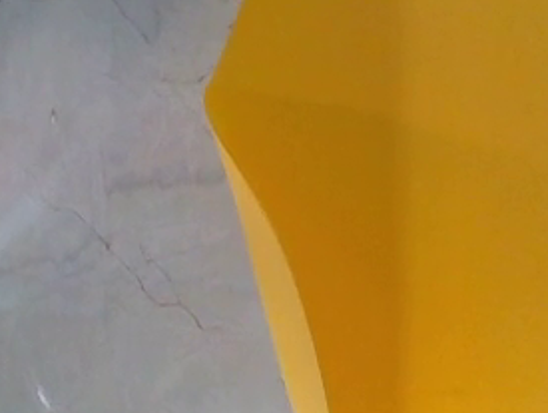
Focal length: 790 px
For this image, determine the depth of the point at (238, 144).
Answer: Approximately 151 mm.
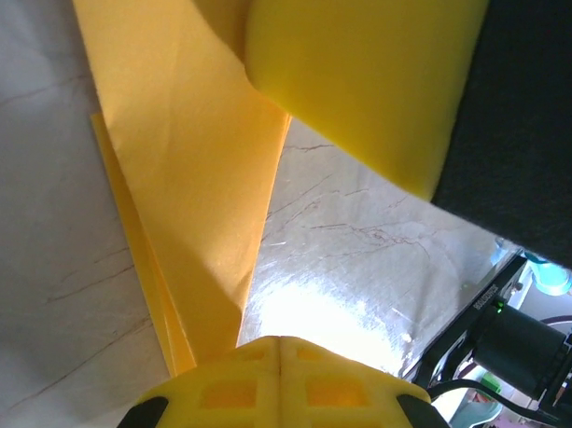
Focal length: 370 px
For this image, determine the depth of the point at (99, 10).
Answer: Approximately 48 mm.
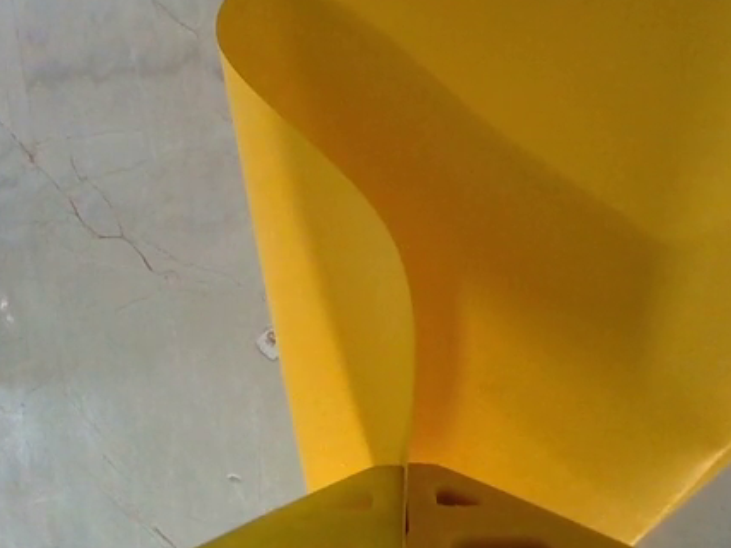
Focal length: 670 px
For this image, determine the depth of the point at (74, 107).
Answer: Approximately 151 mm.
